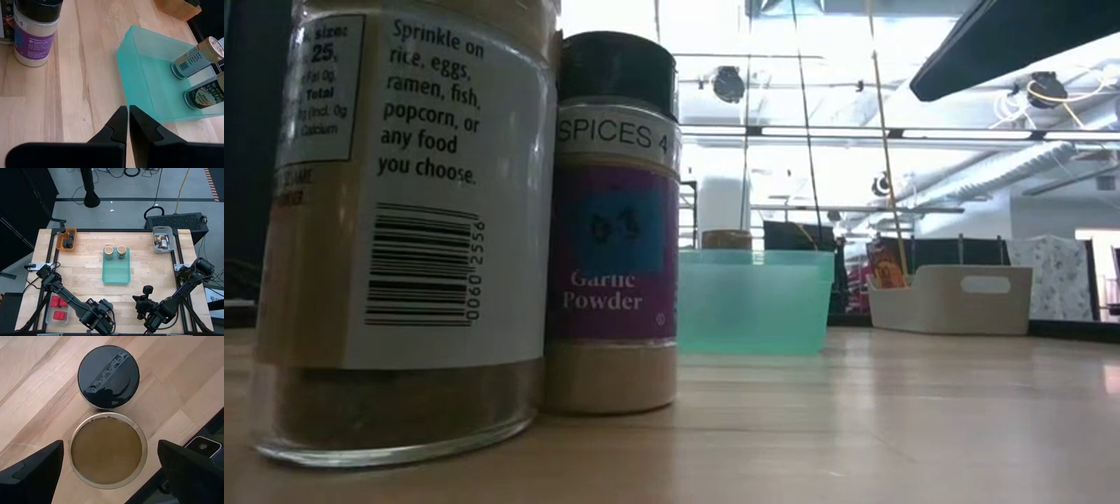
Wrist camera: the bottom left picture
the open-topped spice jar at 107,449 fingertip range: 0.5 inches
